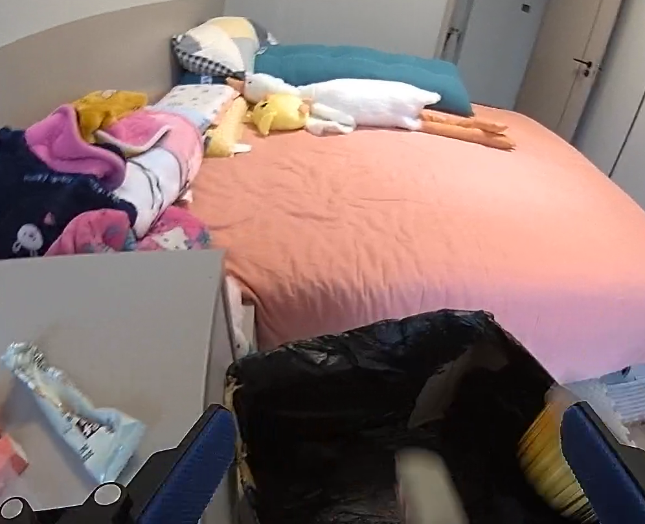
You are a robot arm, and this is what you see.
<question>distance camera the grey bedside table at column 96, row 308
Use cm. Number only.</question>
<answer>30.9</answer>
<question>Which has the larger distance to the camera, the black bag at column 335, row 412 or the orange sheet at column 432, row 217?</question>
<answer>orange sheet</answer>
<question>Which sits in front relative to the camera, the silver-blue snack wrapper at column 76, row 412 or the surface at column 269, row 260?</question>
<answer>silver-blue snack wrapper at column 76, row 412</answer>
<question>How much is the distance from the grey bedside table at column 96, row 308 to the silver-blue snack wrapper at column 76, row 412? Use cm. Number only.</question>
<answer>11.3</answer>
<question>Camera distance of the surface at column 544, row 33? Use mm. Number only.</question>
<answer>2438</answer>
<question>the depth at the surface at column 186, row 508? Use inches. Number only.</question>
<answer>3.1</answer>
